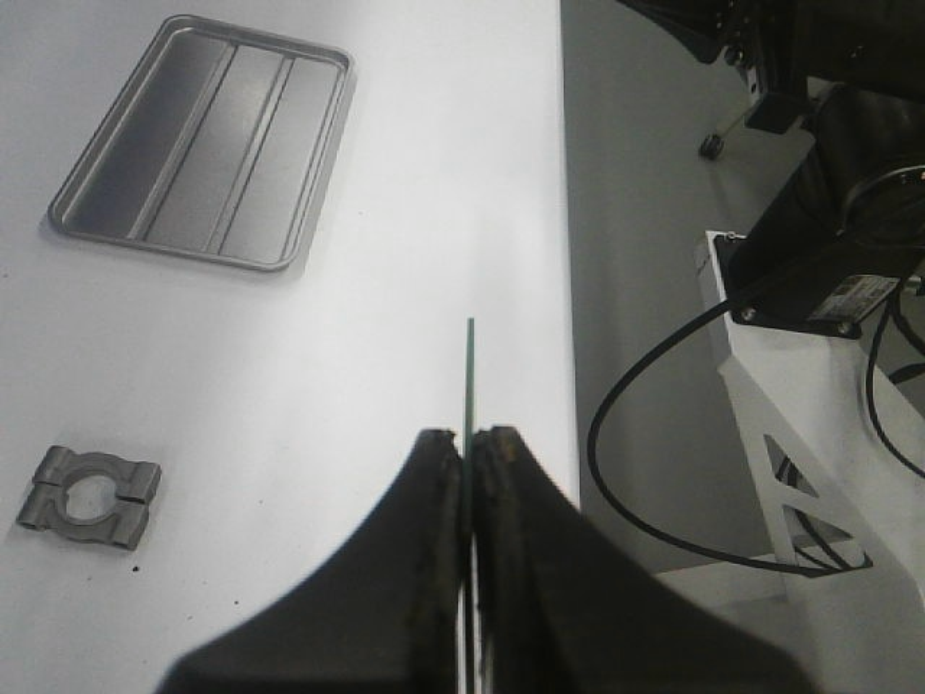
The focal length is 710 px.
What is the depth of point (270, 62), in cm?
56.3
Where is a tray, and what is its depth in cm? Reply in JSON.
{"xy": [207, 162], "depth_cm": 48.4}
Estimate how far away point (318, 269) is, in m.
0.451
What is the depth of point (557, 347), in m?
0.449
